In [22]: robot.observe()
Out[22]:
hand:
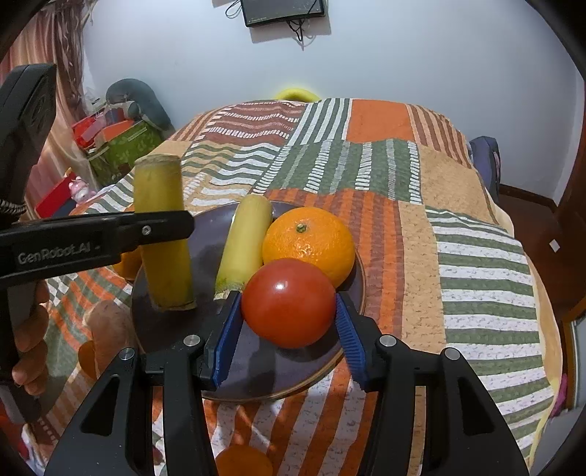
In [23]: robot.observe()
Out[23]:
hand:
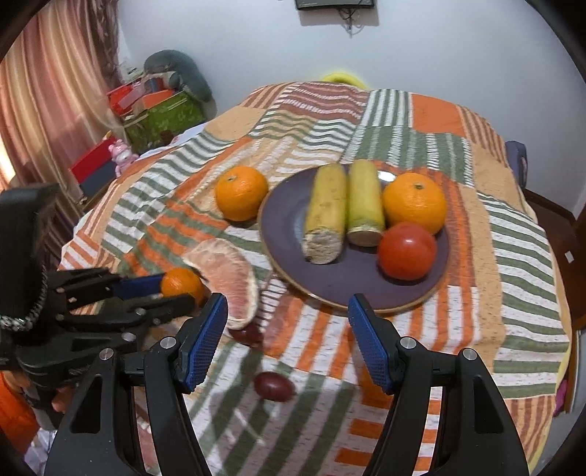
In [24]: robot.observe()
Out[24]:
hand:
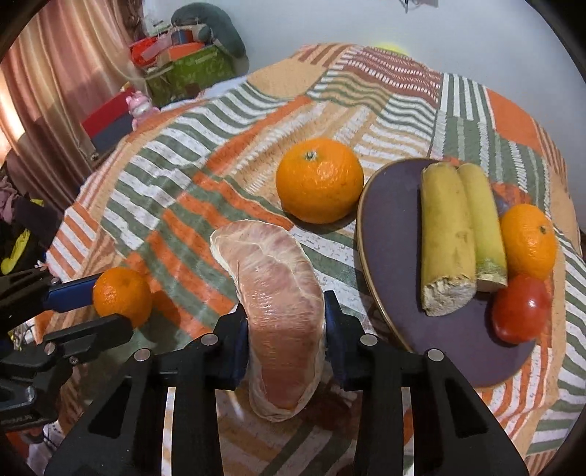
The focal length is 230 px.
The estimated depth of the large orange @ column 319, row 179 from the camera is 5.2 in.
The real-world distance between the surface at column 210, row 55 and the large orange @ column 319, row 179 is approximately 57.6 in.
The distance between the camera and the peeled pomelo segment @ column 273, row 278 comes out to 4.0 in.
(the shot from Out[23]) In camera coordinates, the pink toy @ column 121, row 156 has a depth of 27.4 in.
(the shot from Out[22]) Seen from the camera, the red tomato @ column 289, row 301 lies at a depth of 3.9 in.
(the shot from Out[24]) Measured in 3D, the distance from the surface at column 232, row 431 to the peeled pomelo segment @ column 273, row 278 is 3.7 in.
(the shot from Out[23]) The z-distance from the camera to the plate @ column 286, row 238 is 8.0 in.
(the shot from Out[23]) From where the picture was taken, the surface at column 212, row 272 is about 7.1 in away.
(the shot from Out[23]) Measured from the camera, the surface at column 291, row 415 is 4.7 in away.
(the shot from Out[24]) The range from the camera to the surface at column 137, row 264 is 5.6 in.
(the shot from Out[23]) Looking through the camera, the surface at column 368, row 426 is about 4.3 in away.
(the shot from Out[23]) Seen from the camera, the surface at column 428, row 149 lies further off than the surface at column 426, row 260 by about 5.4 in.
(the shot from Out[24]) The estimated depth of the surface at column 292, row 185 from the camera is 5.6 in.
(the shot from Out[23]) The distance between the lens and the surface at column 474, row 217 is 7.8 in.
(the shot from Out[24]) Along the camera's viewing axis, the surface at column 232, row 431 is 3.6 in out.
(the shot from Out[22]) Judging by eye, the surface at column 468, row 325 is 4.7 in from the camera.
